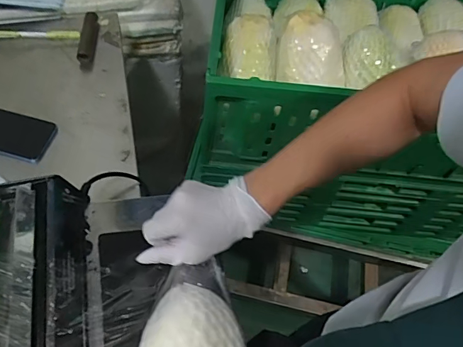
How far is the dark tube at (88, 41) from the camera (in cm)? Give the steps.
Edges: (93, 12), (84, 64)
Actual size ≈ 9.9 cm
Size in the image = √((93 − 84)² + (64 − 12)²) = 53 px
Focal length ≈ 420 px
Distance from the camera = focal length × actual size / size in the image = 420 × 9.9 / 53 = 78.5 cm
